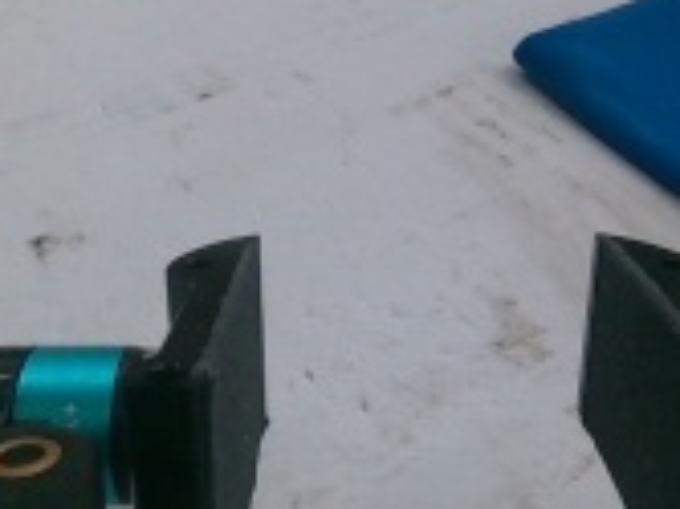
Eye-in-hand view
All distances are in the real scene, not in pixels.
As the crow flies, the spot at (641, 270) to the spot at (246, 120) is 179 millimetres.
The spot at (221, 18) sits 302 millimetres from the camera.
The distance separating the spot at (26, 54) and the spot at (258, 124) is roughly 76 millimetres.
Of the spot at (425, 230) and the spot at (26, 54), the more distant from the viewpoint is the spot at (26, 54).
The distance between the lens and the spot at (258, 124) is 261 millimetres.
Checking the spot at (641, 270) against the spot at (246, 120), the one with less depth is the spot at (641, 270).
